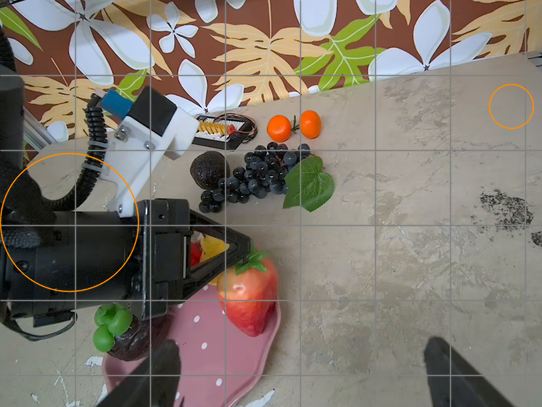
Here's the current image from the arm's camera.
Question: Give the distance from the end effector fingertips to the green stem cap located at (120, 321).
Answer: around 24.5cm

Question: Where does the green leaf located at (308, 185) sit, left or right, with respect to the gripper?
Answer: right

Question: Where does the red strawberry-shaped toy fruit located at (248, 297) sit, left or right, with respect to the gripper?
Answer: left

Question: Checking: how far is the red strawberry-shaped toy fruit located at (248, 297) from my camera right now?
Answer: around 24.6cm

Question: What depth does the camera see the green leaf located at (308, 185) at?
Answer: around 38.9cm

